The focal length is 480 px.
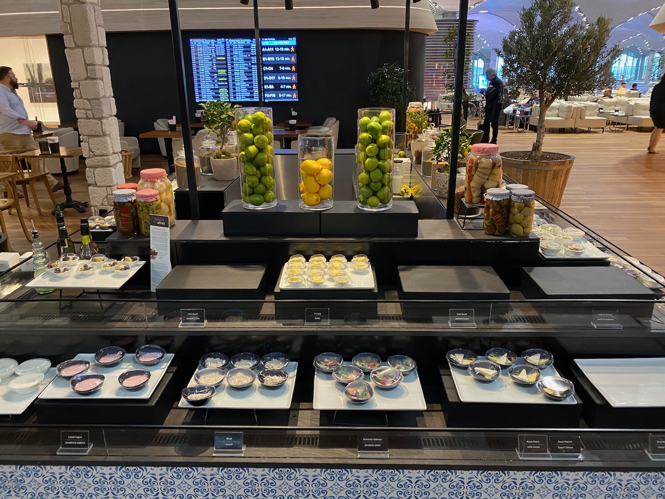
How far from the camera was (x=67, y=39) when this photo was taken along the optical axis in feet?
16.5

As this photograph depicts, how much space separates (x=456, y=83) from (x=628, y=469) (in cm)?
156

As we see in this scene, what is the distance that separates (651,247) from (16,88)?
7.81 meters

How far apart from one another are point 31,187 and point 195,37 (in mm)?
4638

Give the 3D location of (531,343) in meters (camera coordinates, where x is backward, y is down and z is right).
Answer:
(-1.82, 0.36, 0.75)

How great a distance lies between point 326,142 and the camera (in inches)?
81.7

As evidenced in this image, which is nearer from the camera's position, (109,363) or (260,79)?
(109,363)

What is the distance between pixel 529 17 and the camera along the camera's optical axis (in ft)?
17.0

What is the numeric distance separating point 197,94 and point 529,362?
9.22m

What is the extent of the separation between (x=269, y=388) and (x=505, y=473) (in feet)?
2.69

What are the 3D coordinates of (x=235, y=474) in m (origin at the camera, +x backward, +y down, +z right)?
(-1.54, 0.72, -0.31)

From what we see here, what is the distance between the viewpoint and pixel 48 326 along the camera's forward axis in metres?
1.79

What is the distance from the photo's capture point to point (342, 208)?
2117 millimetres

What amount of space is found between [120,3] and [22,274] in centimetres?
878

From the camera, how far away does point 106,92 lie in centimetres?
533

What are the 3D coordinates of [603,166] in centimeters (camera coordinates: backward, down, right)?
(-852, -147, 481)

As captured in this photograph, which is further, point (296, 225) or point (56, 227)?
point (56, 227)

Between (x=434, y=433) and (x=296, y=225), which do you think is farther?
(x=296, y=225)

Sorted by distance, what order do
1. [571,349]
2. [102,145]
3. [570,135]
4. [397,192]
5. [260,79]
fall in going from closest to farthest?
[571,349]
[397,192]
[260,79]
[102,145]
[570,135]

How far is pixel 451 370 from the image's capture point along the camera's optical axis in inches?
69.0

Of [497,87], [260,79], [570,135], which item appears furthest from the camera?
[570,135]

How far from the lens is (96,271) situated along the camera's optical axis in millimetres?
2006

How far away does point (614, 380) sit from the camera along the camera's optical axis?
66.8 inches
